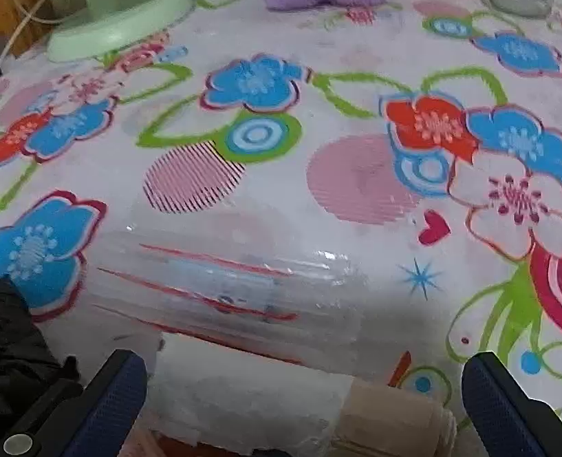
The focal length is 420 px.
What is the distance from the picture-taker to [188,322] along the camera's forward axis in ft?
0.51

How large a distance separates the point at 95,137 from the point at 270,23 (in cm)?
19.4

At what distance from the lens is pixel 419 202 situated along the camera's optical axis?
0.18 m

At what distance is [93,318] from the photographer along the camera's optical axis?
161mm

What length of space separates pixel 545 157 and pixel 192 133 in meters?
0.20

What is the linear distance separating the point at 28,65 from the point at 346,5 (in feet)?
1.15

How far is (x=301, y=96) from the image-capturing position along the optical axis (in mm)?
254

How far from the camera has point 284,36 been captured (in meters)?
0.33

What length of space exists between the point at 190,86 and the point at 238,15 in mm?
148

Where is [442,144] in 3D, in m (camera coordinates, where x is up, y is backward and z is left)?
(0.045, -0.210, -0.085)

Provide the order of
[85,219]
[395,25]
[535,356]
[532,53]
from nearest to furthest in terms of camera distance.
[535,356]
[85,219]
[532,53]
[395,25]

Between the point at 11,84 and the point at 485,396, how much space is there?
1.542ft

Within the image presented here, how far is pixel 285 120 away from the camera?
239 mm

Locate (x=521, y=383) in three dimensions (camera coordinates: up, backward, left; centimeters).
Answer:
(-5.3, -12.2, -8.2)

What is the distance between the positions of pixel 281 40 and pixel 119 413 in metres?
0.30

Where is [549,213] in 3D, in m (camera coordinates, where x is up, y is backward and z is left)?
(0.008, -0.170, -0.125)

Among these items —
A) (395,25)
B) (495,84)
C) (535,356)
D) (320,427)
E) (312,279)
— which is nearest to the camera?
(320,427)

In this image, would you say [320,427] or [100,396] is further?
[320,427]

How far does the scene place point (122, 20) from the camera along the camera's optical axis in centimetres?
36.8

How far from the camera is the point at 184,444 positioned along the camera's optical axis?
0.406 feet

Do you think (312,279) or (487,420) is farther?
(312,279)

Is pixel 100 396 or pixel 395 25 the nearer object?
pixel 100 396

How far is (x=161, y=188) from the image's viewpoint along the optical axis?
0.21 metres
